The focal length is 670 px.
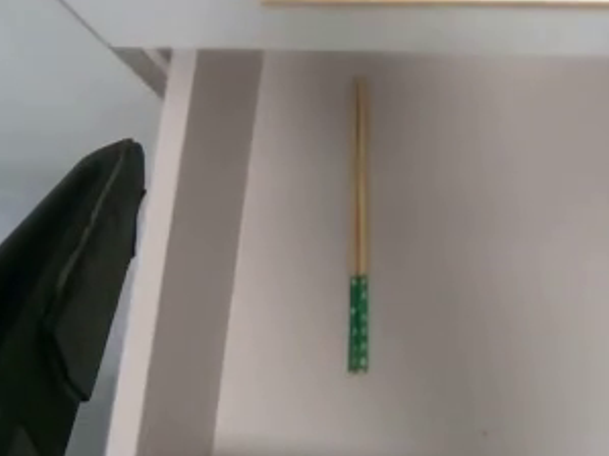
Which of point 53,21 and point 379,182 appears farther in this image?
point 379,182

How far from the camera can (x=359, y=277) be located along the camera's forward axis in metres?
0.538

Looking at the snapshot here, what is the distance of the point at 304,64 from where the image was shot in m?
0.590

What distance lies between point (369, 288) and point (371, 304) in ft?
0.043

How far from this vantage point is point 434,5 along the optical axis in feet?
0.936

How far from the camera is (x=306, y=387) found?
20.84 inches

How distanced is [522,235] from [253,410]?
0.253m

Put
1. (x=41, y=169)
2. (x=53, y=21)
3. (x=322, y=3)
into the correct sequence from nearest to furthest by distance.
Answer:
(x=322, y=3) < (x=53, y=21) < (x=41, y=169)

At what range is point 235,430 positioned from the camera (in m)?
0.526

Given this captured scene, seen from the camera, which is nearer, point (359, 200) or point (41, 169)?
point (359, 200)

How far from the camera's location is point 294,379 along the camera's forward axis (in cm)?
53.1

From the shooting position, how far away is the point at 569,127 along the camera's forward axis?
0.542 m

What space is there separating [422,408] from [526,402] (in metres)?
0.078

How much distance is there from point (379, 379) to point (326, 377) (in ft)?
0.136

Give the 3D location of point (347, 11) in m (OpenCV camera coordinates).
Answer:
(0.023, -0.117, 0.348)

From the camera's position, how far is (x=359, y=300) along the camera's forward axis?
534 mm

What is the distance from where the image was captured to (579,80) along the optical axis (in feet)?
1.805

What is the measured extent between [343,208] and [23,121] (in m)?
0.278

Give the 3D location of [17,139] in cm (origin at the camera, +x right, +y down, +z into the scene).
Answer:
(-26.4, -8.3, 62.5)

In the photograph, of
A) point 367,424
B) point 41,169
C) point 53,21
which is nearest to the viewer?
point 53,21

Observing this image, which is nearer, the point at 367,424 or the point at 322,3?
the point at 322,3

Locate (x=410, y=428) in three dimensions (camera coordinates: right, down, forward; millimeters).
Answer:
(80, 150, 508)

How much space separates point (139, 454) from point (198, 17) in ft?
0.833
